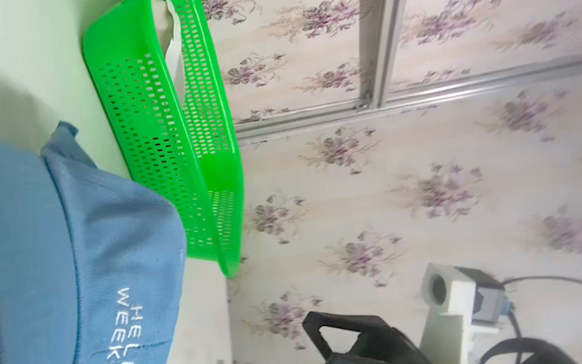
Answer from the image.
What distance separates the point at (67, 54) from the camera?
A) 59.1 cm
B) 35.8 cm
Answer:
B) 35.8 cm
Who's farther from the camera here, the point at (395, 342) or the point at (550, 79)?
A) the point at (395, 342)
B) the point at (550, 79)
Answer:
B) the point at (550, 79)
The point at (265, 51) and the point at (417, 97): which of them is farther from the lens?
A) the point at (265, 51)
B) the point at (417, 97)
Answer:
B) the point at (417, 97)
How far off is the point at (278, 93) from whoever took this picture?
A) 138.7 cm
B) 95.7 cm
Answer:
B) 95.7 cm
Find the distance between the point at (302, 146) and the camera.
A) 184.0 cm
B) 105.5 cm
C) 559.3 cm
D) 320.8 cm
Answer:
B) 105.5 cm
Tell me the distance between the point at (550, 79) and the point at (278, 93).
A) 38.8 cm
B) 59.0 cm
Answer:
B) 59.0 cm
